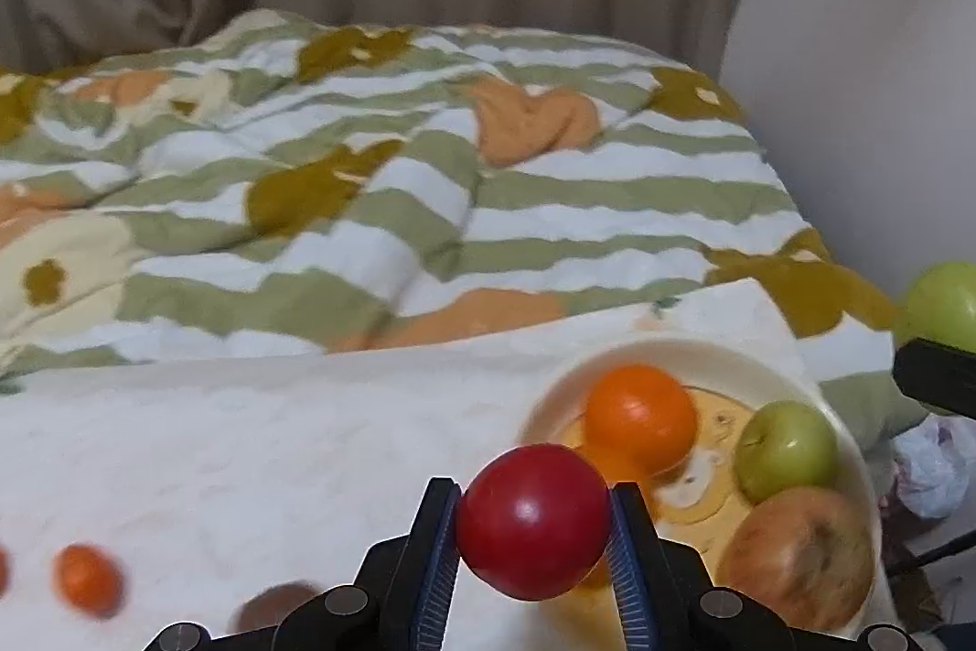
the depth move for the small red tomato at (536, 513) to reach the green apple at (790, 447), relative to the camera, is farther
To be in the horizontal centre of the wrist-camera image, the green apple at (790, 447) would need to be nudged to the left.
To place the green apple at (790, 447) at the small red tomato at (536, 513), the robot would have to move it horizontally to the left in the image.
